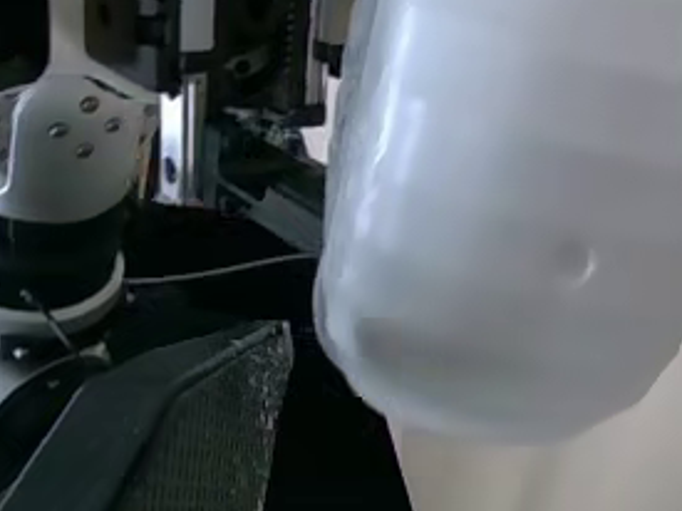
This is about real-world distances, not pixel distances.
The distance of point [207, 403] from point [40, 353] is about 31.9 cm.
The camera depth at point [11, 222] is 34.6 cm.
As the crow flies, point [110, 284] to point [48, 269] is 2.7 cm.
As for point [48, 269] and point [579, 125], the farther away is point [48, 269].
